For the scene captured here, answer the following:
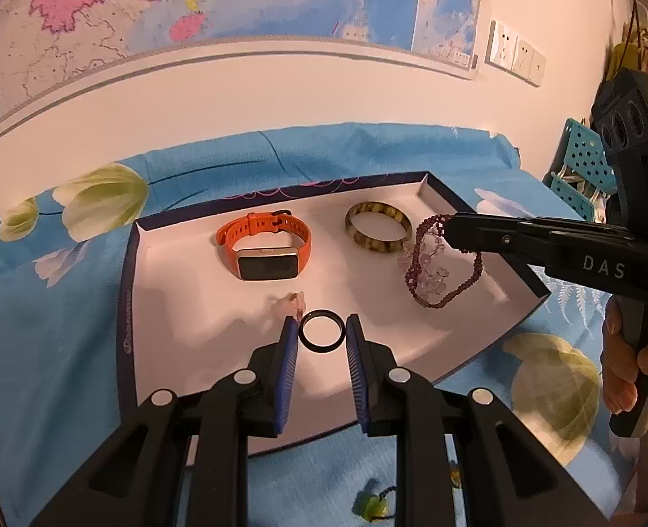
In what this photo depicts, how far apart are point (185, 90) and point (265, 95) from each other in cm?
9.0

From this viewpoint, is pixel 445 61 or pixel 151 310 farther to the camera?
pixel 445 61

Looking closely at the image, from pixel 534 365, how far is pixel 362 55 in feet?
1.208

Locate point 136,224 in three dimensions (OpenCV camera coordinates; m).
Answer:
(-0.153, -0.030, 0.187)

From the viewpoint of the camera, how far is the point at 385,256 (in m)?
0.225

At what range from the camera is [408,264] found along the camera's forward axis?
21.2cm

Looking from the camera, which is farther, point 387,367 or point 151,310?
point 151,310

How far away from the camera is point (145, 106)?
0.206 metres

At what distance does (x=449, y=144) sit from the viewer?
1.276ft

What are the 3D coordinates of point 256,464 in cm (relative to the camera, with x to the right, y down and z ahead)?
(-3.5, 10.5, 11.3)

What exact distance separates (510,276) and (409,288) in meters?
0.106

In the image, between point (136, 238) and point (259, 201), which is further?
point (259, 201)

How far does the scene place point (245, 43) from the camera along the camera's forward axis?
8.19 inches

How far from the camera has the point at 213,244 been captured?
213 mm

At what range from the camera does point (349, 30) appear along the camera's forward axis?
23.4 centimetres

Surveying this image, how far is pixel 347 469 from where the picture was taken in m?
0.116

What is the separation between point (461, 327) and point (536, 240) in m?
0.102
